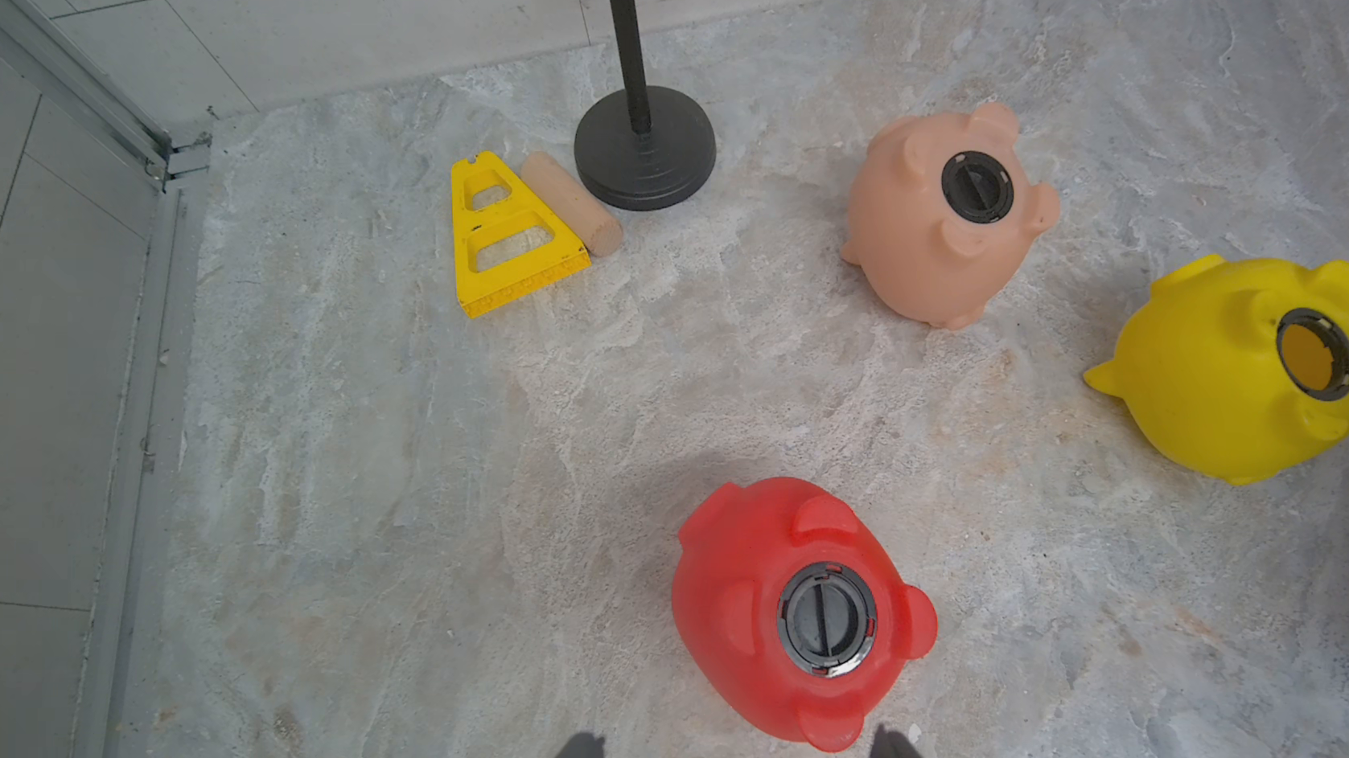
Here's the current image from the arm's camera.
Of the black plug located at x=824, y=617 and the dowel located at x=571, y=203, the more distant from the viewpoint is the dowel.
